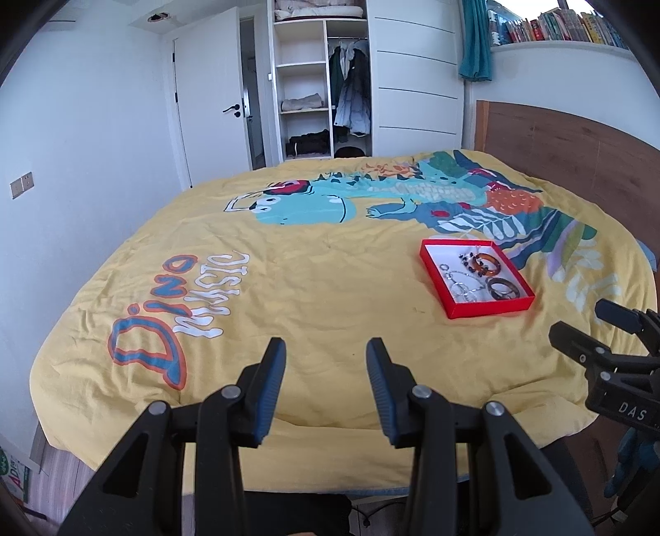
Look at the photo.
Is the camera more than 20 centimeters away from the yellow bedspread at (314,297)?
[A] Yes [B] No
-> A
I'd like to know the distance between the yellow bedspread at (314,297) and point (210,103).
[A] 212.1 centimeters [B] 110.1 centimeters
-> A
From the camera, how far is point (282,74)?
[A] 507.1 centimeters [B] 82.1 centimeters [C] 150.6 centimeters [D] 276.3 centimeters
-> C
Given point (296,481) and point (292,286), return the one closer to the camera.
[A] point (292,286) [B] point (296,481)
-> B
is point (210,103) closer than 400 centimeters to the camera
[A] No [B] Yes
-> B
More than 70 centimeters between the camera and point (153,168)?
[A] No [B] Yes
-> B
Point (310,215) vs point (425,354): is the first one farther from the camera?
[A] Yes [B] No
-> A
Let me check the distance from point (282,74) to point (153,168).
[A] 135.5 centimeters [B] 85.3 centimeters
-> A
